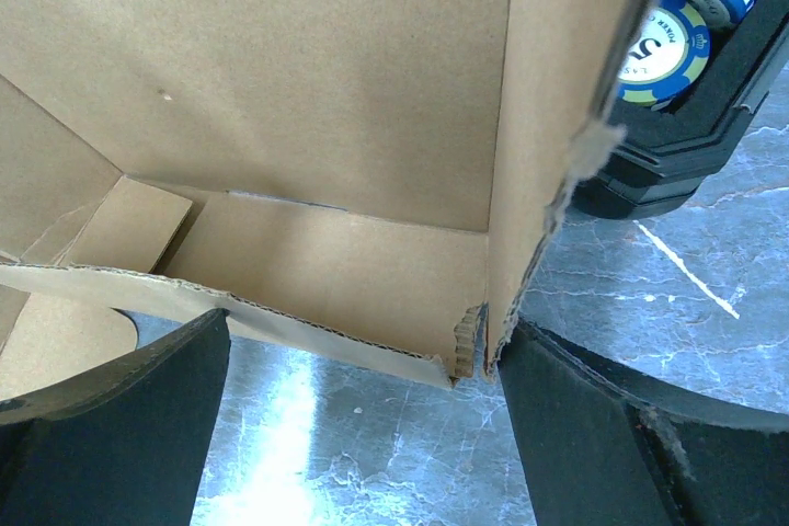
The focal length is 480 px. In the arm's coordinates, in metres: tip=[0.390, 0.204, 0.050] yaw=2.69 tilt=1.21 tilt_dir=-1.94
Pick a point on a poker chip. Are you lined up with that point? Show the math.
Poker chip: pixel (670, 52)
Spot straight below the gripper: (379, 334)
Gap right in the image ≈ 0.097 m
Gap up in the image ≈ 0.073 m
Image right, in the arm's axes = (cos(yaw), sin(yaw)) = (cos(2.69), sin(2.69)) = (-0.900, 0.436)
Image up, in the arm's axes = (-sin(yaw), cos(yaw)) = (-0.436, -0.900)
Move = gap right · image right + gap up · image up = 0.097 · (-0.900, 0.436) + 0.073 · (-0.436, -0.900) = (-0.119, -0.023) m
Target = tip + move = (0.390, 0.204) + (-0.119, -0.023) = (0.271, 0.181) m
Length of the move = √((-0.119)² + (-0.023)²) = 0.121 m
Lined up (within 0.02 m)? 0.121 ≥ 0.02, so no
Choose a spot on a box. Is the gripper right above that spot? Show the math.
Box: pixel (353, 143)
Spot straight below the gripper: (379, 334)
Gap right in the image ≈ 0.001 m
Gap up in the image ≈ 0.053 m
Image right, in the arm's axes = (cos(yaw), sin(yaw)) = (cos(2.69), sin(2.69)) = (-0.900, 0.436)
Image up, in the arm's axes = (-sin(yaw), cos(yaw)) = (-0.436, -0.900)
Move = gap right · image right + gap up · image up = 0.001 · (-0.900, 0.436) + 0.053 · (-0.436, -0.900) = (-0.024, -0.047) m
Target = tip + move = (0.390, 0.204) + (-0.024, -0.047) = (0.366, 0.157) m
Length of the move = √((-0.024)² + (-0.047)²) = 0.053 m
Lined up (within 0.02 m)? 0.053 ≥ 0.02, so no
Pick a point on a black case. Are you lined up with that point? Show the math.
Black case: pixel (683, 139)
Spot straight below the gripper: (379, 334)
Gap right in the image ≈ 0.094 m
Gap up in the image ≈ 0.041 m
Image right, in the arm's axes = (cos(yaw), sin(yaw)) = (cos(2.69), sin(2.69)) = (-0.900, 0.436)
Image up, in the arm's axes = (-sin(yaw), cos(yaw)) = (-0.436, -0.900)
Move = gap right · image right + gap up · image up = 0.094 · (-0.900, 0.436) + 0.041 · (-0.436, -0.900) = (-0.102, 0.004) m
Target = tip + move = (0.390, 0.204) + (-0.102, 0.004) = (0.288, 0.208) m
Length of the move = √((-0.102)² + 0.004²) = 0.102 m
Lined up (within 0.02 m)? 0.102 ≥ 0.02, so no
